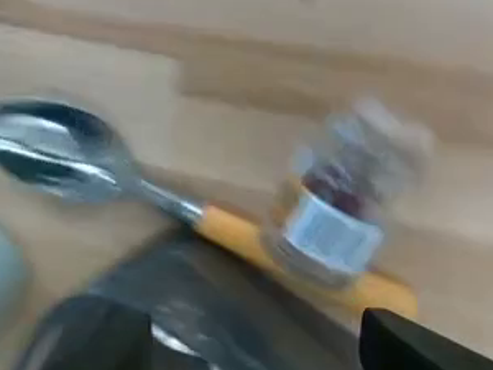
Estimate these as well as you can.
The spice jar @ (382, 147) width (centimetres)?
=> The real-world width of the spice jar @ (382, 147) is close to 4.0 centimetres.
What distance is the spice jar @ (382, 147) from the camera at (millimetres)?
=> The camera is separated from the spice jar @ (382, 147) by 199 millimetres.
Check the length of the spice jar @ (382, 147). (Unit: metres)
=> Judging from the image, the spice jar @ (382, 147) is about 0.068 metres long.
